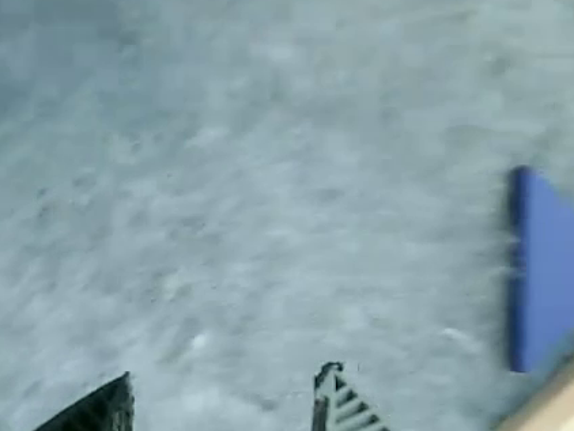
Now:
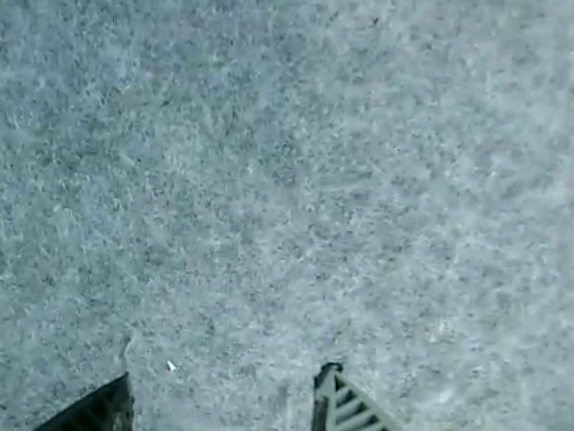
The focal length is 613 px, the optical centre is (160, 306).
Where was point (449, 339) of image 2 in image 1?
[186, 290]
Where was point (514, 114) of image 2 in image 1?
[137, 92]
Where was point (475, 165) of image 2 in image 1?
[127, 145]
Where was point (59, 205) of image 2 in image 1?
out of view
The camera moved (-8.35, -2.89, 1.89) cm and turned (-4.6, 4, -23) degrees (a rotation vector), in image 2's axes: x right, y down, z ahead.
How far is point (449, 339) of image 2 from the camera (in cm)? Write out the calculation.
Match in image 1: (186, 290)
Lens distortion: small
Corrected for the turn = (186, 290) rotated by (4.6, -4, 23) degrees = (158, 245)
Shift in x = 158 − 449 = -291 px
Pixels from centre = 158 − 160 = -2 px
Depth = (focal length × move right − pixels from centre × move ahead) ÷ shift = (613 × (-8.35) − (-2) × 1.89) ÷ (-291) = (-5118.55 − (-3.78)) ÷ (-291) = -5114.77 ÷ (-291) = 17.6 cm
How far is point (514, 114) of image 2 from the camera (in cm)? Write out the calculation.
Match in image 1: (137, 92)
Lens distortion: small
Corrected for the turn = (137, 92) rotated by (4.6, -4, 23) degrees = (192, 36)
Shift in x = 192 − 514 = -322 px
Pixels from centre = 192 − 160 = 32 px
Depth = (focal length × move right − pixels from centre × move ahead) ÷ shift = (613 × (-8.35) − 32 × 1.89) ÷ (-322) = (-5118.55 − 60.48) ÷ (-322) = -5179.03 ÷ (-322) = 16.1 cm
